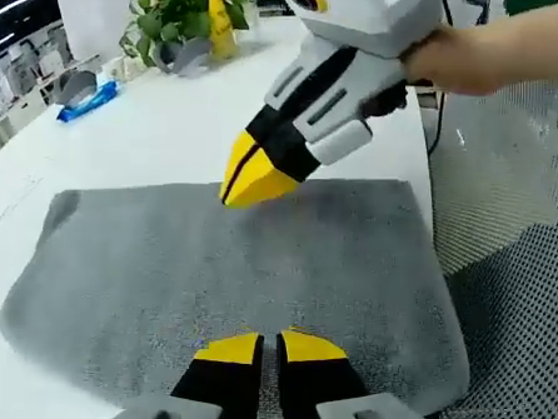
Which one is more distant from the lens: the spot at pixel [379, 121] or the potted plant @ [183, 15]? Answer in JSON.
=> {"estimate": "potted plant @ [183, 15]"}
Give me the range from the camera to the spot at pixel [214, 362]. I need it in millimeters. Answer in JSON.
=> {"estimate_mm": 78}
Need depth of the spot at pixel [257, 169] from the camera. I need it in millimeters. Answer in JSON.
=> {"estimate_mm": 149}
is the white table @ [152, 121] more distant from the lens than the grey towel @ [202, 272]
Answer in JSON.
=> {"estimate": true}
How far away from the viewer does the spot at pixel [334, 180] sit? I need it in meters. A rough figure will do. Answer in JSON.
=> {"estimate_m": 0.23}
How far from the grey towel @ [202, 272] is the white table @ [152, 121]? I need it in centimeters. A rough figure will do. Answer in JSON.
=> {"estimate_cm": 30}
